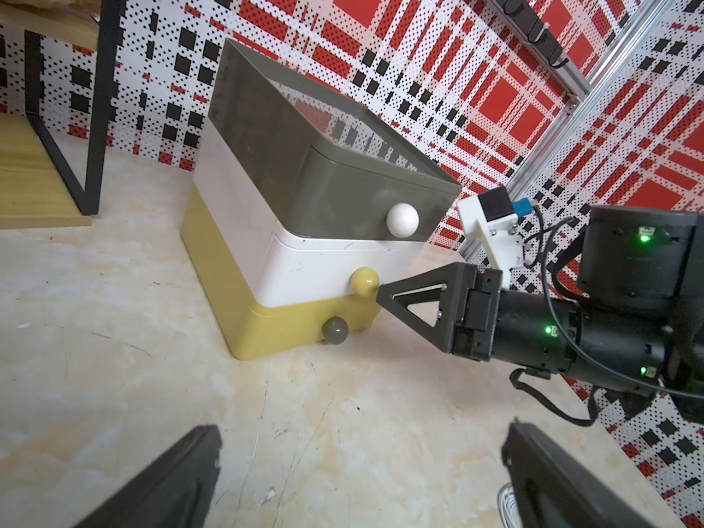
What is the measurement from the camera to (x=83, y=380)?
23.6cm

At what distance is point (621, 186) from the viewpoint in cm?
64.4

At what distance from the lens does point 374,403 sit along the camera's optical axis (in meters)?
0.347

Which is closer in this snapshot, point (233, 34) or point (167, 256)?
point (167, 256)

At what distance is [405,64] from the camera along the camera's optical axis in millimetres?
562

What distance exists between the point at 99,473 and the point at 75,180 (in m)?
0.301

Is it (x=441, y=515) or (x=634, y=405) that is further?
(x=441, y=515)

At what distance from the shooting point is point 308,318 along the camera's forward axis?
12.59 inches

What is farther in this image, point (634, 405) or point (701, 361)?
point (634, 405)

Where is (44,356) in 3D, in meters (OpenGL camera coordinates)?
(-0.226, -0.064, -0.236)

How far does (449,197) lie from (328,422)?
248mm

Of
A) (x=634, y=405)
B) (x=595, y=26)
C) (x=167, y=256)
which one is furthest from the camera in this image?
(x=595, y=26)

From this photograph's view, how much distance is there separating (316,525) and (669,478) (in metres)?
0.675

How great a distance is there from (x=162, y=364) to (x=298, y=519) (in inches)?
6.37

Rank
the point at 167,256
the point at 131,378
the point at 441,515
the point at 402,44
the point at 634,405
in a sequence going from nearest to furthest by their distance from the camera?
1. the point at 634,405
2. the point at 131,378
3. the point at 441,515
4. the point at 167,256
5. the point at 402,44

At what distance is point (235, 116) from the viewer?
0.284m

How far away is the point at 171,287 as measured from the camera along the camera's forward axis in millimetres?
333

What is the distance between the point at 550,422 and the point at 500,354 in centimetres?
35.4

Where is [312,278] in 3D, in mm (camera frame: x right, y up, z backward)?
(-35, -12, -281)

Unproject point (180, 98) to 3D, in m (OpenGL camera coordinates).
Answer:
(-0.264, 0.239, -0.489)

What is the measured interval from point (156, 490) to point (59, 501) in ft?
0.626

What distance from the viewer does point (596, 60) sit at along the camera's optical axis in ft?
2.233

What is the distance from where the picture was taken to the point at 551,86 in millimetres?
683
